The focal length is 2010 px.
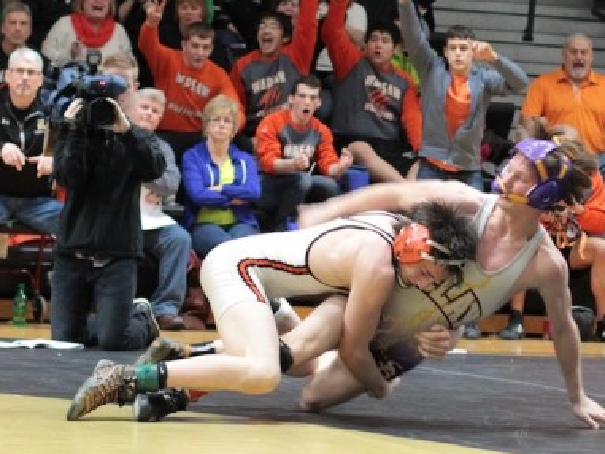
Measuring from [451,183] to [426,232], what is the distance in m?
0.37

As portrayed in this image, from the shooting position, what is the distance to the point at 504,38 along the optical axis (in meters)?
15.2

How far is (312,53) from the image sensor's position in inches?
494

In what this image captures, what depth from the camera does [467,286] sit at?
627 centimetres

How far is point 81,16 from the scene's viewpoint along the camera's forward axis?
12261 millimetres

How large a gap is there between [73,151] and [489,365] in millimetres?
2188

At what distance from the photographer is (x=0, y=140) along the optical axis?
1045cm

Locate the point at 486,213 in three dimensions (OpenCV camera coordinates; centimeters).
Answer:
(57, -4, 626)

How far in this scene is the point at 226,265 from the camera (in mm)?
6389

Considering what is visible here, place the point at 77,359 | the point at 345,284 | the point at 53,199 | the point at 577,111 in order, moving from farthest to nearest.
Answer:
the point at 577,111 > the point at 53,199 > the point at 77,359 > the point at 345,284

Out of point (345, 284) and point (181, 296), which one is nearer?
point (345, 284)

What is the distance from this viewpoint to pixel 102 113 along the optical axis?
330 inches

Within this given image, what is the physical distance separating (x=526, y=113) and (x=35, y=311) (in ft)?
11.1

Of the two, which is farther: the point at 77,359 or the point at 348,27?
the point at 348,27

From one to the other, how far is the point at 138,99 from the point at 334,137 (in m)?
3.20

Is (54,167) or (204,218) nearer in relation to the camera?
(54,167)

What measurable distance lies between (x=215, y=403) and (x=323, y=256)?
87 cm

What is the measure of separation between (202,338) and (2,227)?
1385mm

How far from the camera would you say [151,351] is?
630cm

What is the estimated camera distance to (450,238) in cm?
609

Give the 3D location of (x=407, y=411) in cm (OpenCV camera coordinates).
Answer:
(37, 64, 701)

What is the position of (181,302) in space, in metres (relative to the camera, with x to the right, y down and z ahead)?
(-0.65, 0.40, 10.81)

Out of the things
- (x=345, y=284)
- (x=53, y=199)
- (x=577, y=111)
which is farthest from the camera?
(x=577, y=111)
